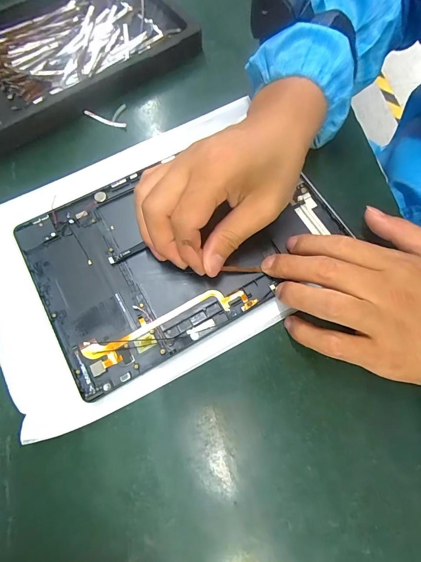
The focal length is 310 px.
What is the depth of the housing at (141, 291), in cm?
25.3
